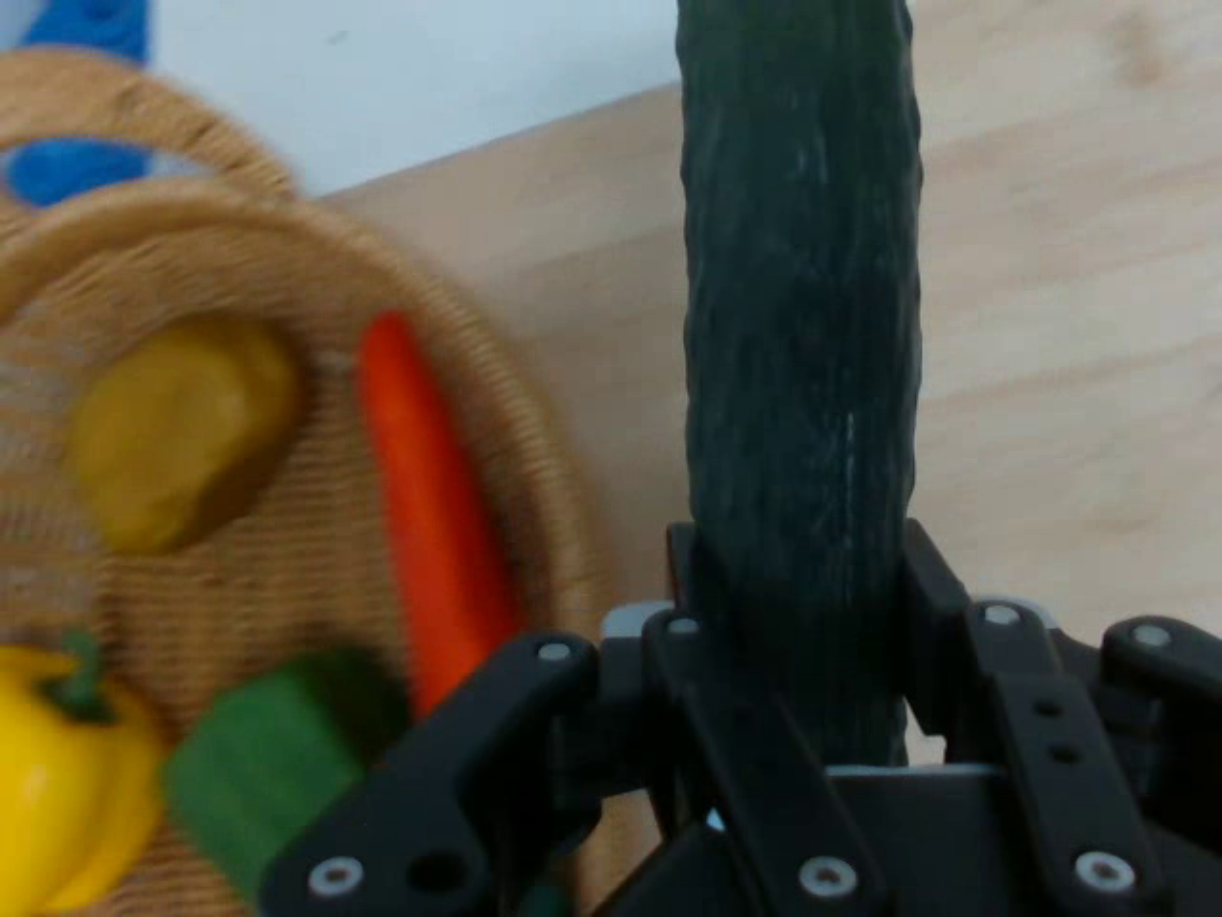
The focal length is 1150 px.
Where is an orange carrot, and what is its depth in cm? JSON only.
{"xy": [430, 509], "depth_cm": 34.2}
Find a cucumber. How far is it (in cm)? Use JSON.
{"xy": [802, 346], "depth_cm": 16.0}
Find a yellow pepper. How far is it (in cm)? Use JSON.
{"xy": [60, 784], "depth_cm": 35.3}
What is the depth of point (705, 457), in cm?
17.2
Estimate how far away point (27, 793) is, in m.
0.348
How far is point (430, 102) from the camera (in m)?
0.408
